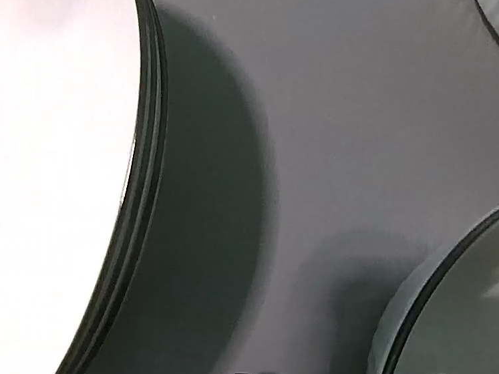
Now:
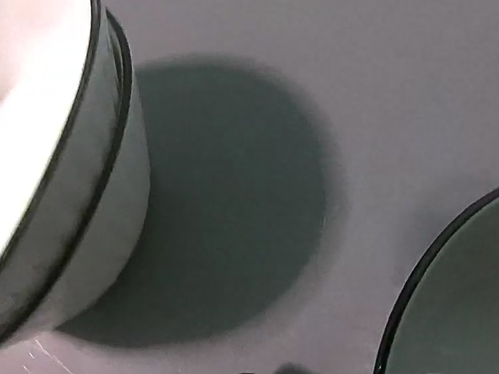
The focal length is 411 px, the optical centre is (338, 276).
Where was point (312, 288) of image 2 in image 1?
out of view
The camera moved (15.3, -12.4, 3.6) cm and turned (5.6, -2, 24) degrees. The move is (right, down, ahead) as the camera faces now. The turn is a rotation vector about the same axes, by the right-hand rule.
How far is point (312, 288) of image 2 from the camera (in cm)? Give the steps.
In image 1: out of view, so can't triangulate
Depth by eye: about 12.2 cm
